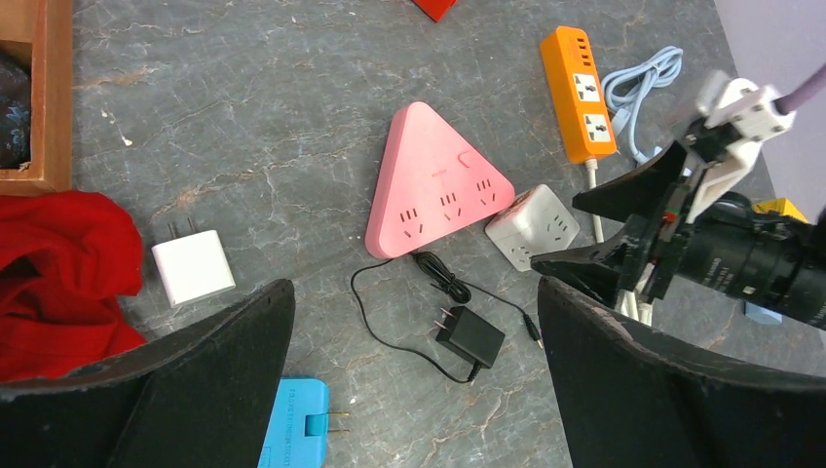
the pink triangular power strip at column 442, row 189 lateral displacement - Right by 2.3 centimetres
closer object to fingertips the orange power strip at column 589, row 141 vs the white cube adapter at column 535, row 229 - The white cube adapter
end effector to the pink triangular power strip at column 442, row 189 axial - 18.2 centimetres
